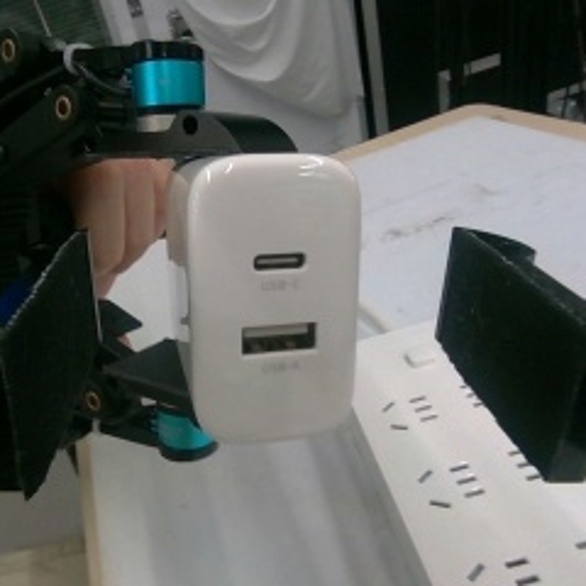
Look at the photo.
From the image, estimate how long the white plug-in charger at pixel 264,208 really is.
=> I make the white plug-in charger at pixel 264,208 about 50 mm.
Ignore everything else; how wide is the white plug-in charger at pixel 264,208?
=> About 30 mm, judging by the image.
